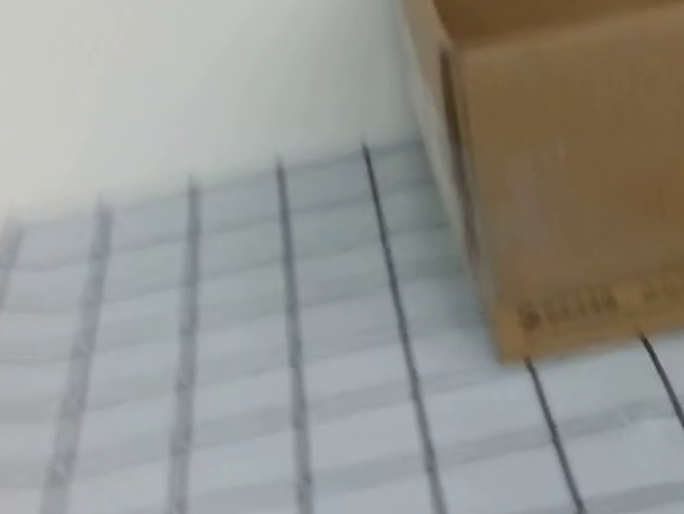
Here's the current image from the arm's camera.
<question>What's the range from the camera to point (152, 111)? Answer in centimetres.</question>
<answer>Roughly 62.3 cm from the viewpoint.</answer>
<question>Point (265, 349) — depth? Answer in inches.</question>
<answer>It's about 20.3 in away.</answer>
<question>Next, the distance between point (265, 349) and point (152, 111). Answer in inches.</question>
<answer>Best guess: 6.9 in.</answer>
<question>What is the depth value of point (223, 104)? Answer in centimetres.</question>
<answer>Somewhere near 62.5 cm.</answer>
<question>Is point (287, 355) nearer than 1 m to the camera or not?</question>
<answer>yes</answer>
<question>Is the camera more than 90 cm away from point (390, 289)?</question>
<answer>no</answer>
